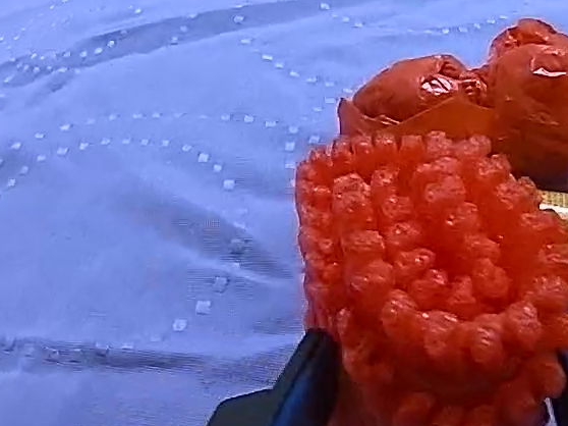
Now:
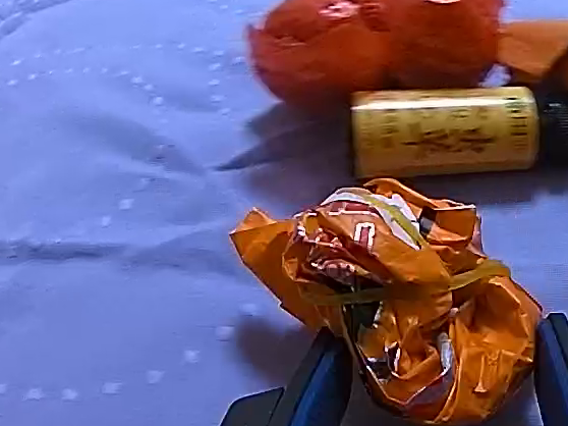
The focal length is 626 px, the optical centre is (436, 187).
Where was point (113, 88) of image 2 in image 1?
[177, 165]
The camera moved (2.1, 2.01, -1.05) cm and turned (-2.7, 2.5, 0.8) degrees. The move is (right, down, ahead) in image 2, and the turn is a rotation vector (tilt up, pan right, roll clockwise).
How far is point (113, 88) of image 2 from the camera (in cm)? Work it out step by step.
Same point in image 1: (177, 165)
Lens distortion: too large to triangulate
Depth by eye ~ 19.5 cm
